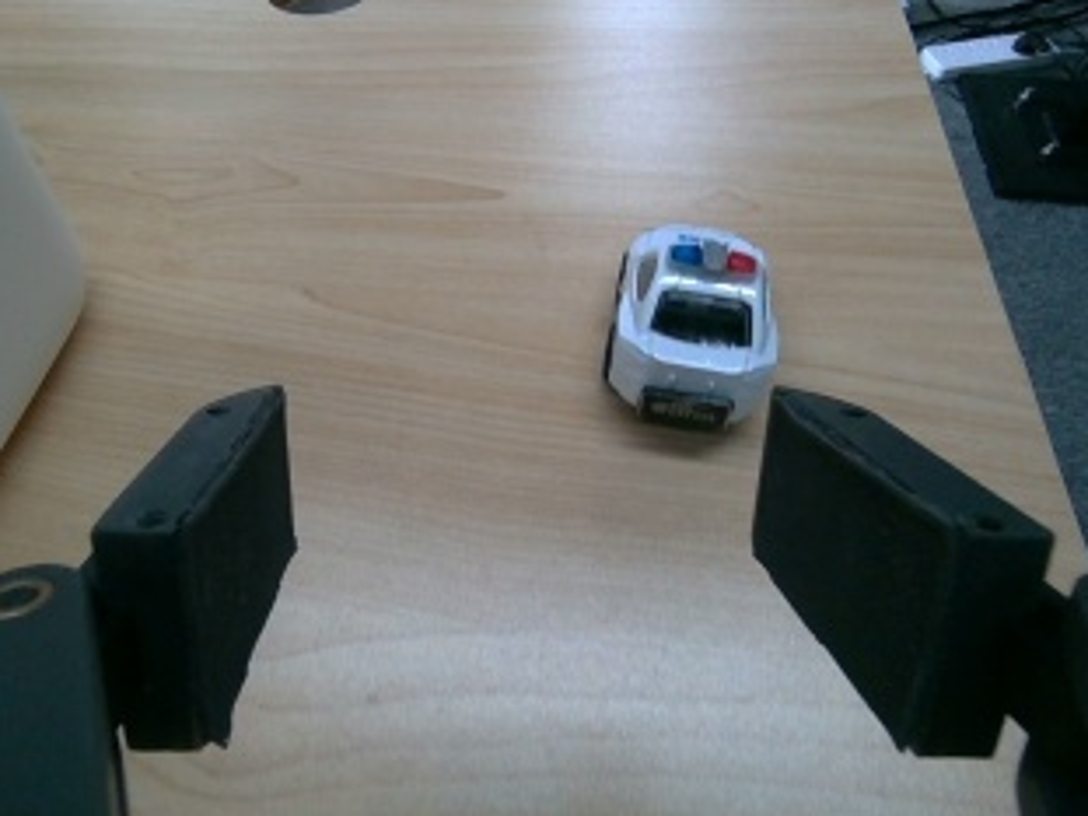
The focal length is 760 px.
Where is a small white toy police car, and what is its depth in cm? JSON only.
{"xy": [690, 337], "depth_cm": 18.9}
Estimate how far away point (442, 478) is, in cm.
19.7
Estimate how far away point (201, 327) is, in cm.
23.0
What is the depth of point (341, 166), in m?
0.270
